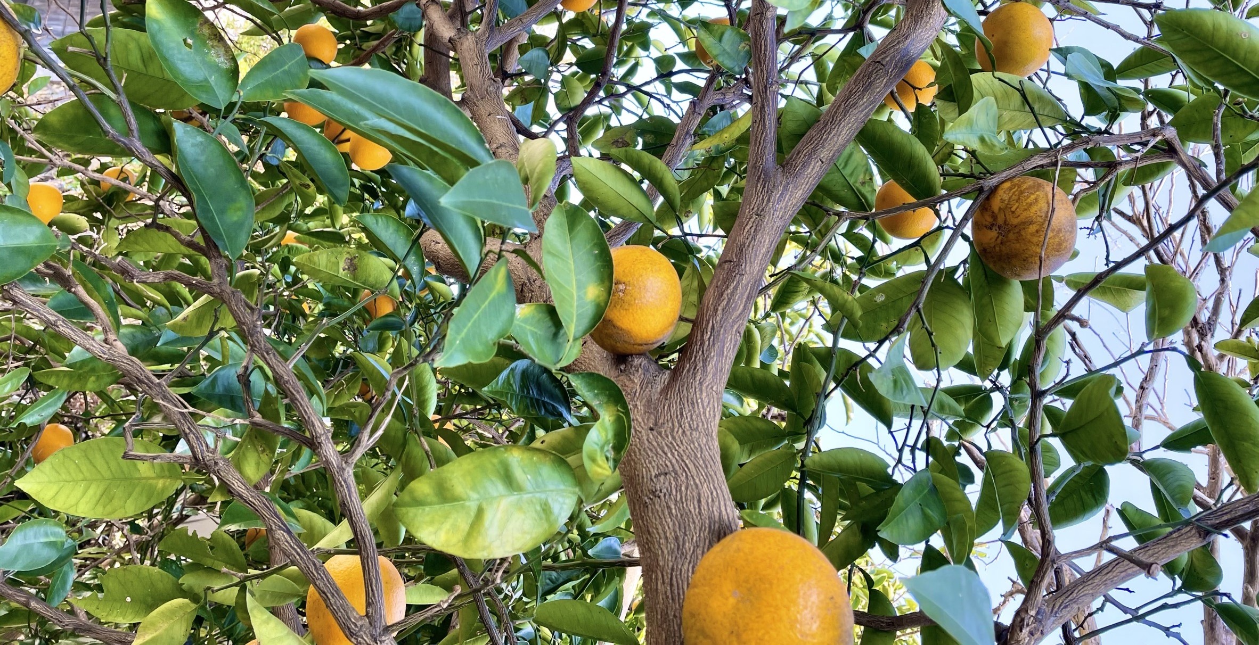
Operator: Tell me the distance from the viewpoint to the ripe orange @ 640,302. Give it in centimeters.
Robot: 63.7 centimeters
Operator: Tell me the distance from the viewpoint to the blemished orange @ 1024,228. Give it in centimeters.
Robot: 74.1 centimeters
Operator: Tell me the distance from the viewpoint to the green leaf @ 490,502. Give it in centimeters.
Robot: 53.3 centimeters
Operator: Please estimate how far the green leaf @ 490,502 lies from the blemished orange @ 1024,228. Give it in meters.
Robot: 0.451 meters
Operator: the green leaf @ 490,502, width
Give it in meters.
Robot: 0.057 meters
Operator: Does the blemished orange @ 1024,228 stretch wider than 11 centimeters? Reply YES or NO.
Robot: NO
